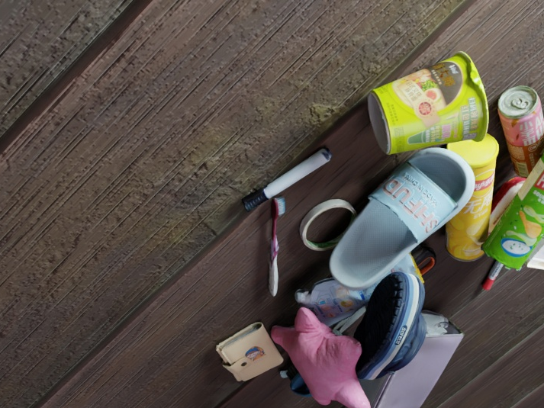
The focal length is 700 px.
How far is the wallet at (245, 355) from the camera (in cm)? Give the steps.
Edge pixels: (224, 368), (272, 340)
Real size across the view ≈ 8.9 cm
Size in pixels = √((272 - 224)² + (368 - 340)²) = 56 px
Depth = focal length × real size / size in pixels = 700 × 8.9 / 56 = 111.2 cm
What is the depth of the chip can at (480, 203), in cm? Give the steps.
Edge pixels: (473, 140), (470, 261)
Real size across the view ≈ 18.0 cm
Size in pixels = √((473 - 470)² + (261 - 140)²) = 121 px
Depth = focal length × real size / size in pixels = 700 × 18.0 / 121 = 104.1 cm
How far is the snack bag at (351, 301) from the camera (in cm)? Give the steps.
Edge pixels: (300, 305), (412, 256)
Real size across the view ≈ 18.3 cm
Size in pixels = √((412 - 300)² + (305 - 256)²) = 122 px
Depth = focal length × real size / size in pixels = 700 × 18.3 / 122 = 105.0 cm
